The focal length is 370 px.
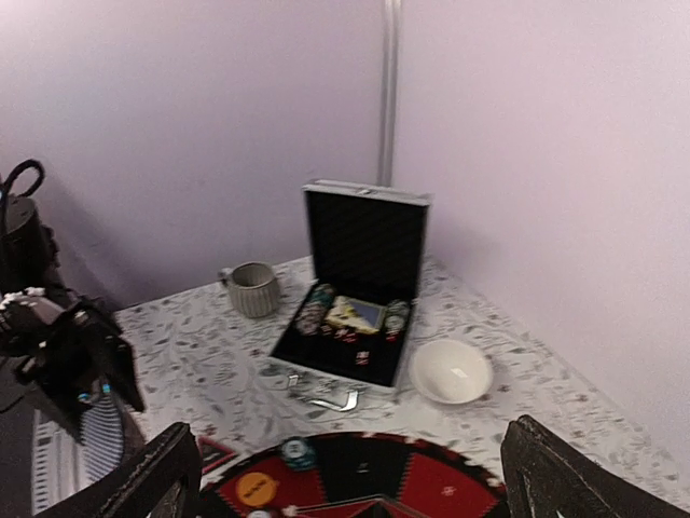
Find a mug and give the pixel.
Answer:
[254,288]

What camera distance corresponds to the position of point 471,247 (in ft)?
2.375

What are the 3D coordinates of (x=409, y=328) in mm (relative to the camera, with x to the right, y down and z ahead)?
(104, 119, 603)

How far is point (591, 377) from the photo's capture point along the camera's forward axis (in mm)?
515

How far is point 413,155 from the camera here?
80.7cm

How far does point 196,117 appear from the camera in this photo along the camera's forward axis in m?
0.635

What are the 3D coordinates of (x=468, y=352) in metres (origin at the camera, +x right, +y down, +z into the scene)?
(0.183, 0.143, 0.522)

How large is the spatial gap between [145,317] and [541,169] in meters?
0.773

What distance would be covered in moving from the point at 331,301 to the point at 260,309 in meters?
0.130

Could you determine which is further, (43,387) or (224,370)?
(224,370)

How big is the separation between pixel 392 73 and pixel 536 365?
674mm

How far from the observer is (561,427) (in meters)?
0.452

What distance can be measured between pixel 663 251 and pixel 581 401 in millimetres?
274

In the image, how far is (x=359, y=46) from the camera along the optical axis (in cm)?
71.3

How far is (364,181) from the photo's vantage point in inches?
35.43

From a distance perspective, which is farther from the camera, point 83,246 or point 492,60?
point 83,246

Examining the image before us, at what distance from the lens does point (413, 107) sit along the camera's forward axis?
2.483 feet

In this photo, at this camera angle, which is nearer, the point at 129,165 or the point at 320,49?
the point at 129,165
